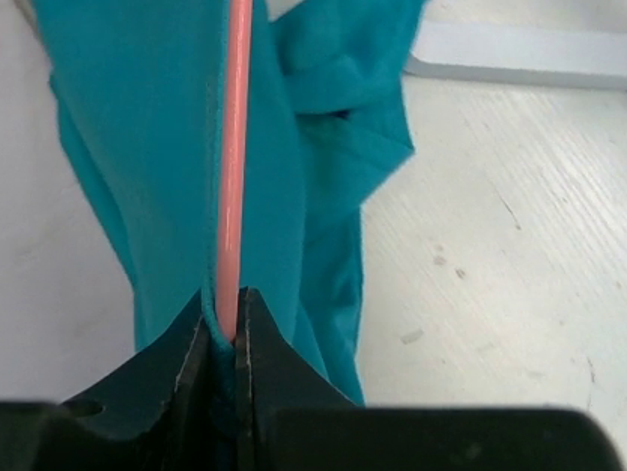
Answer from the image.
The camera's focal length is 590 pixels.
Depth reading at point (331, 358)? Use cm. Digits only.
=> 36.3
How far back from the lens is point (427, 17)? Use cm. Digits only.
=> 40.0
Depth estimate for point (603, 285), please. Use cm. Digits only.
=> 39.7
